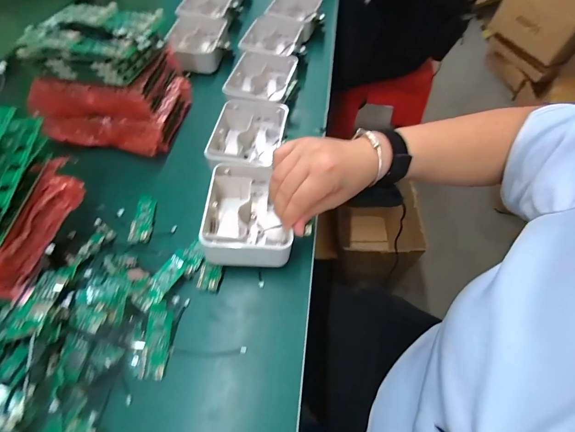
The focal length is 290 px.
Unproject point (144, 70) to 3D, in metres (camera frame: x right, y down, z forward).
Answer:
(-0.196, -0.200, 0.400)

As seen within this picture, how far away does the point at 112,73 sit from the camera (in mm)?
367

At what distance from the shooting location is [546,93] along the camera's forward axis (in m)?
1.437

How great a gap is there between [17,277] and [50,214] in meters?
0.069

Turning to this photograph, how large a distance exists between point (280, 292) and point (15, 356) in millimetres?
244

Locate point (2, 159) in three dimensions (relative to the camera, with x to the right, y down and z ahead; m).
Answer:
(-0.266, -0.053, 0.271)

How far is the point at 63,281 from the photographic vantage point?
298 mm

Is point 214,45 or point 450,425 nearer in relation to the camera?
point 450,425

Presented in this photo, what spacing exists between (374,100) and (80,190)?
1324 mm

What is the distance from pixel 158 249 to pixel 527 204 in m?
0.389

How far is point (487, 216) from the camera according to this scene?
104.7 centimetres

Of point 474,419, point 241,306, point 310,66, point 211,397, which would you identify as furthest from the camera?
point 310,66

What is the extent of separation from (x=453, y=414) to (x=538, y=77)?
177.3 cm

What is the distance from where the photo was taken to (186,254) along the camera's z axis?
34.0 cm

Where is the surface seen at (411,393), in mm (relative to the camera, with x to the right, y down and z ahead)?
(154, 220, 360)

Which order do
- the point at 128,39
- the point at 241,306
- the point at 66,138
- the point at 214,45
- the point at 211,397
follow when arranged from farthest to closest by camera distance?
1. the point at 214,45
2. the point at 66,138
3. the point at 128,39
4. the point at 241,306
5. the point at 211,397

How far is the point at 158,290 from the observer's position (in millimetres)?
313

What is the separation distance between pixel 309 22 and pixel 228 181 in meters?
0.426

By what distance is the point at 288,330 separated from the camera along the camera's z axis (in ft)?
1.036

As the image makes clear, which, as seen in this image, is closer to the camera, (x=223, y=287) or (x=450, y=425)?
(x=450, y=425)

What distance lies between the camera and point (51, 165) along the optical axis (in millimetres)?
315

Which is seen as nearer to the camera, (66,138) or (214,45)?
(66,138)

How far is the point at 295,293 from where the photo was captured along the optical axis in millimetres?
332
